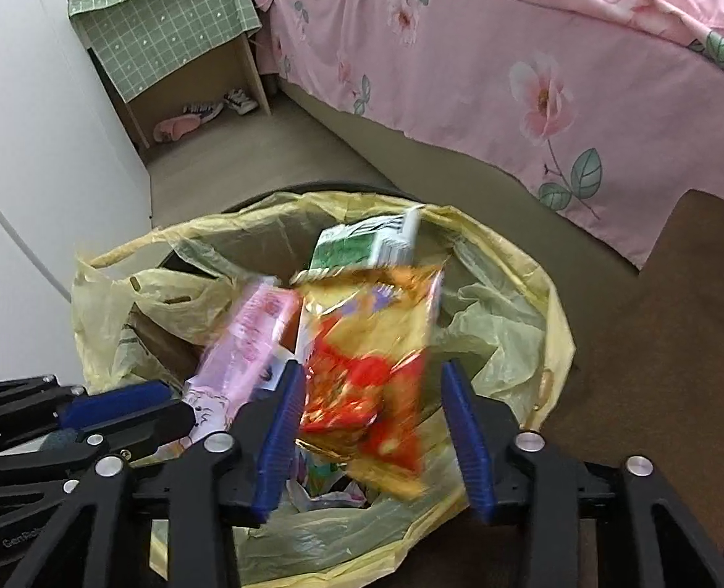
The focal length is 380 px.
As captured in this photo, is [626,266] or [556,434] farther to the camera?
[626,266]

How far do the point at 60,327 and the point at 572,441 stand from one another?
1.947 ft

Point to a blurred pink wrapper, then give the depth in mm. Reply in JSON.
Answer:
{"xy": [249, 342], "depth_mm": 187}

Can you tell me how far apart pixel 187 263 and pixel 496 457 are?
0.223 meters

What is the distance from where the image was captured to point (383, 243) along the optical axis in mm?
197

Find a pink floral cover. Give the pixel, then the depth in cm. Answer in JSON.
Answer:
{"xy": [558, 64], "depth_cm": 32.4}

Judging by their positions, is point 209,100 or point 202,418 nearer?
point 202,418

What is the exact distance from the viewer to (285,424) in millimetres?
96

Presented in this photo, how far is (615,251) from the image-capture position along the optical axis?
386 millimetres

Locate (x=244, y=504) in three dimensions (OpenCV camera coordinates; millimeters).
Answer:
(-23, 41, 64)

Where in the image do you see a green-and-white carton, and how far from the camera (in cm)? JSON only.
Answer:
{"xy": [366, 243], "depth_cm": 20.2}

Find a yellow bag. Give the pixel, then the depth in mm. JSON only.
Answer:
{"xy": [527, 293], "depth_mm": 147}

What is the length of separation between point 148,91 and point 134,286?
5.360 feet

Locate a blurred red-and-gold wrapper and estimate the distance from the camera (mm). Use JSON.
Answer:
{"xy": [366, 354], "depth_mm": 149}

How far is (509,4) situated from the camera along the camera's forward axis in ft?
1.070

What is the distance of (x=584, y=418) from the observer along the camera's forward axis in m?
0.117

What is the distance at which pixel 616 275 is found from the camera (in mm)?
401

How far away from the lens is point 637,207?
325 mm

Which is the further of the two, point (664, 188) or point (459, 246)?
point (664, 188)

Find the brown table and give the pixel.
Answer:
(712, 323)

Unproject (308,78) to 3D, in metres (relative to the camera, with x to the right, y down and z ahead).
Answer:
(-0.171, -0.668, 1.047)

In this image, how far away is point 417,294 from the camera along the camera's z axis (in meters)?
0.155

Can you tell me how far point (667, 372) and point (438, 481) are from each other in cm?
10.2
